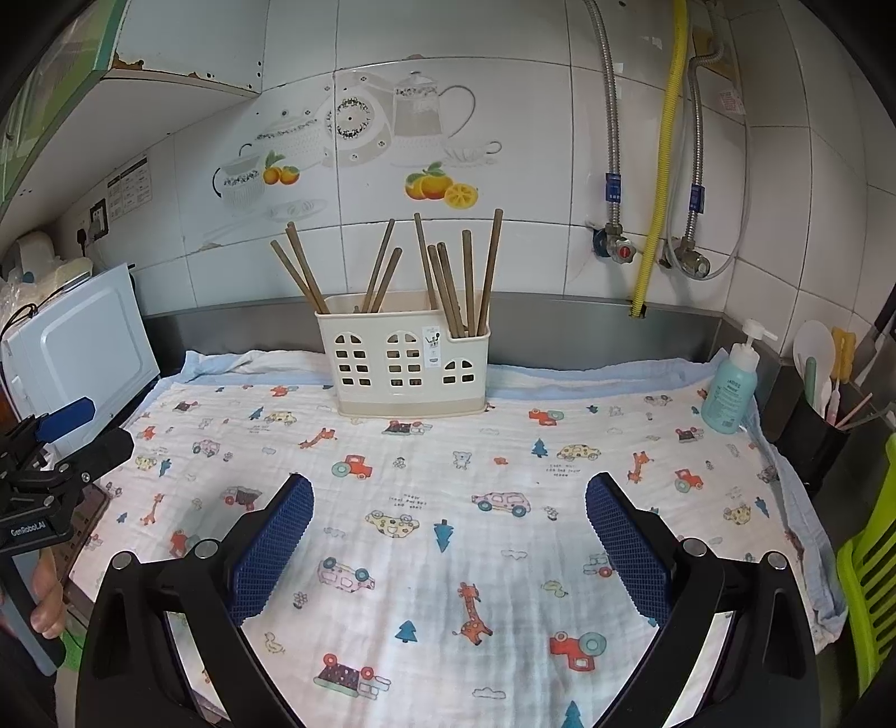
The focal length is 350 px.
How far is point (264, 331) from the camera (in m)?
0.524
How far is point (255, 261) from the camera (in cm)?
48.4
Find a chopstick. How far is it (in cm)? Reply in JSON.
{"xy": [493, 243], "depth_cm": 30.4}
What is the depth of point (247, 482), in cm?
32.9
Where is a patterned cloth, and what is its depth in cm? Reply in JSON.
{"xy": [449, 584], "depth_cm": 24.3}
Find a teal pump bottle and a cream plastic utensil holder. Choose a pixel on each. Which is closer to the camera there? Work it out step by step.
Teal pump bottle: at (732, 387), depth ≈ 34.7 cm
Cream plastic utensil holder: at (396, 362), depth ≈ 38.8 cm
Comparison: 34.7 < 38.8
Answer: teal pump bottle
